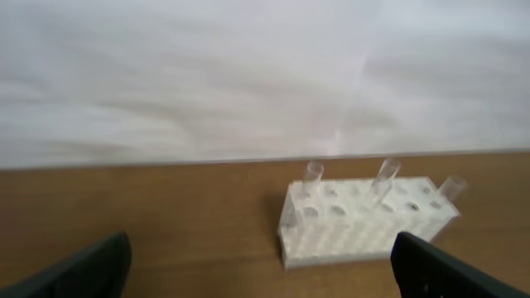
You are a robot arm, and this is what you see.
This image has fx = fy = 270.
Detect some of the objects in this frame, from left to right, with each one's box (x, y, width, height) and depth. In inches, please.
1. white test tube rack: [278, 176, 182, 93]; 11.1 in
2. clear test tube: [438, 175, 31, 27]; 17.9 in

